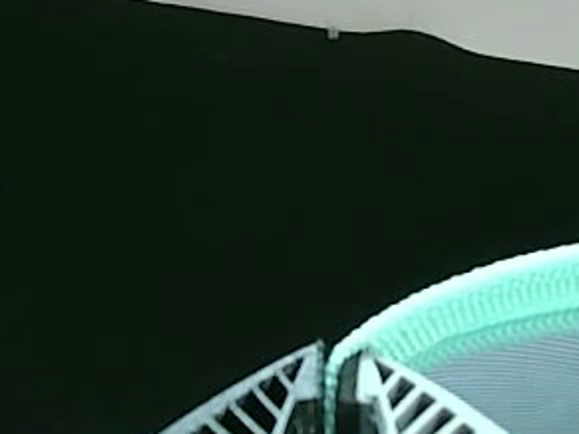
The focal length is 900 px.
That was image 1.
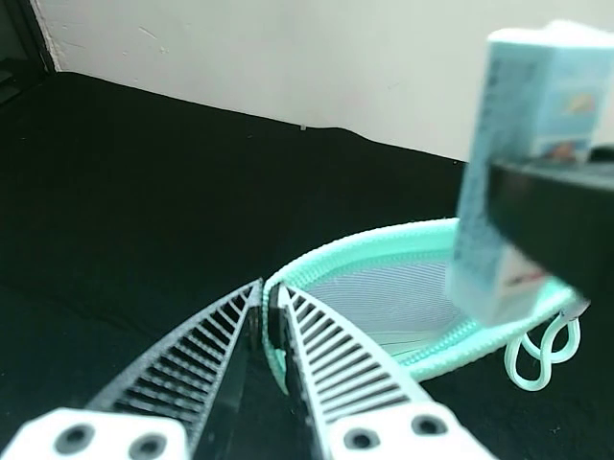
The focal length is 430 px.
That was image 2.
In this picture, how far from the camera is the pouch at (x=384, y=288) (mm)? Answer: Somewhere near 163 millimeters.
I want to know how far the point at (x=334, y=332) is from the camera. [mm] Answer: Somewhere near 109 millimeters.
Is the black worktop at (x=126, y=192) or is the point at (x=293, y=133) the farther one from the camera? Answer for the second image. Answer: It's the point at (x=293, y=133).
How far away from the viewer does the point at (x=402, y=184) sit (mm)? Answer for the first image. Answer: Looks like 432 millimeters.
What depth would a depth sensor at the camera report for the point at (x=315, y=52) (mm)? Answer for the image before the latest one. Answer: It's 514 millimeters away.
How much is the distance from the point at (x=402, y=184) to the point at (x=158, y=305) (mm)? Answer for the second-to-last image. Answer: Around 128 millimeters, point to point.
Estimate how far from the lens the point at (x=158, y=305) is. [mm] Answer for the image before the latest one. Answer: Roughly 391 millimeters from the viewpoint.
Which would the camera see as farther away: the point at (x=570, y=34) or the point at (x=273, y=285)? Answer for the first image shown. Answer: That's the point at (x=570, y=34).
